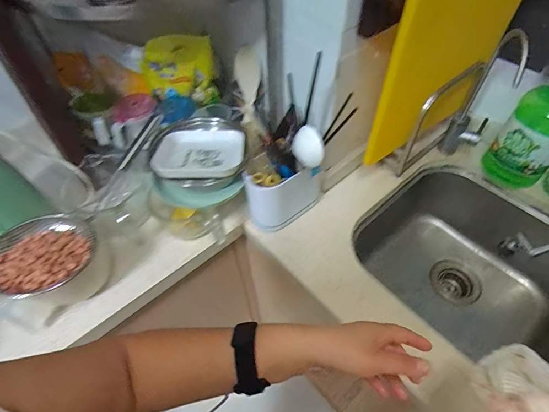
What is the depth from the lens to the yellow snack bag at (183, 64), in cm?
69.2
